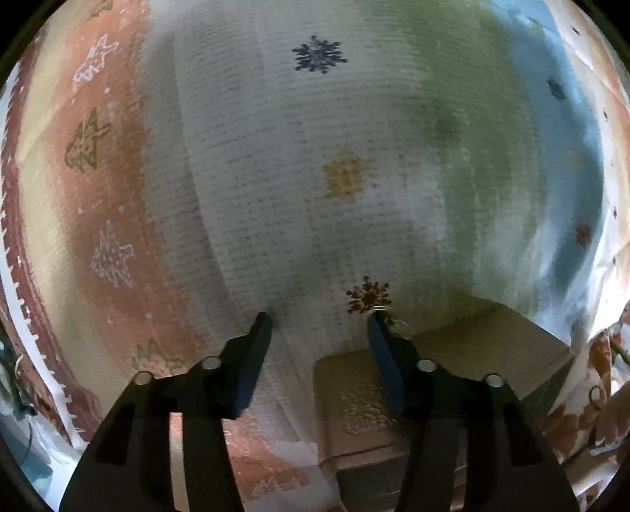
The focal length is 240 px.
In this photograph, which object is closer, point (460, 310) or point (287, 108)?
point (287, 108)

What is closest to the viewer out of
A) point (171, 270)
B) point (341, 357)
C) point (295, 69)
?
point (295, 69)

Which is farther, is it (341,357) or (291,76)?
(341,357)

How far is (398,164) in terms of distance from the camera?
0.096 metres

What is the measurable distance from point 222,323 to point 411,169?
0.115 metres

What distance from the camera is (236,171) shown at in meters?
0.092

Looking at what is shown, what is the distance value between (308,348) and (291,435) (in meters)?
0.088

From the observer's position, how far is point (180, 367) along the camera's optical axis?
0.116 meters

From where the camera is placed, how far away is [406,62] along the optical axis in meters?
0.079

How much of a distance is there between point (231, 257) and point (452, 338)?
0.122 m

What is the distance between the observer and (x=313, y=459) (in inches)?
6.41

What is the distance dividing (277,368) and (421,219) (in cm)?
10.8

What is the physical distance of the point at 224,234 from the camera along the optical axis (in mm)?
99

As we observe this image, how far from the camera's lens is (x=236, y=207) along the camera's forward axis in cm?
9.7

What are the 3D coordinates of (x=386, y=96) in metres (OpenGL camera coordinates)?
(0.029, 0.071, -0.085)

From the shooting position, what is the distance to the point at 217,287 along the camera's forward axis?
106 millimetres

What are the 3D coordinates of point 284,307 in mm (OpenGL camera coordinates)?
(-16, -23, -113)

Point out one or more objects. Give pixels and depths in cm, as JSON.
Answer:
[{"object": "tan jewelry box lid", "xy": [465, 342], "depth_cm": 10.9}]
